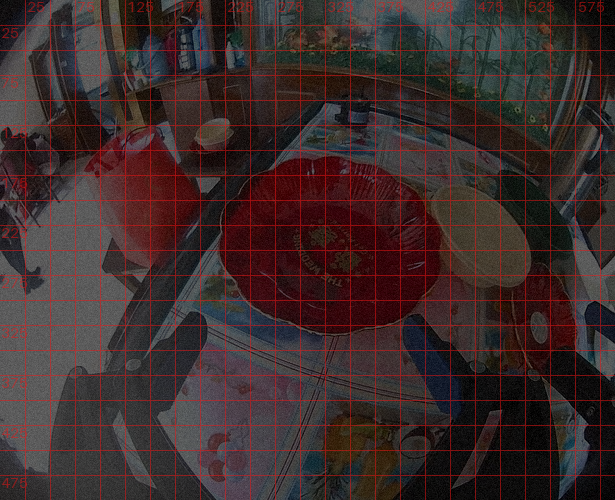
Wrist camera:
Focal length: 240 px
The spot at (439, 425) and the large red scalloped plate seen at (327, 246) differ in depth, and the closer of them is the spot at (439, 425).
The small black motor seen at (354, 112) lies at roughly 381 millimeters from the camera.
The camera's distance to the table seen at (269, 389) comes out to 160 millimeters.
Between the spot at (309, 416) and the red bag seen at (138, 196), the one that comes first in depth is the spot at (309, 416).
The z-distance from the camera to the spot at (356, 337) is 186 millimeters.
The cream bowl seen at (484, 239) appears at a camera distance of 251 millimeters.
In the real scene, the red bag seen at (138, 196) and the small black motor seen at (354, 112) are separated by 456 millimeters, point to point.
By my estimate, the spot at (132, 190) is 367 millimeters from the camera.
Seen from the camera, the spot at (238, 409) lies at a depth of 148 millimeters.
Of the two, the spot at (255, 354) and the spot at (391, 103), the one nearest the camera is the spot at (255, 354).
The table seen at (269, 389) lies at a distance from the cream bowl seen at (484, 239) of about 309 millimeters.
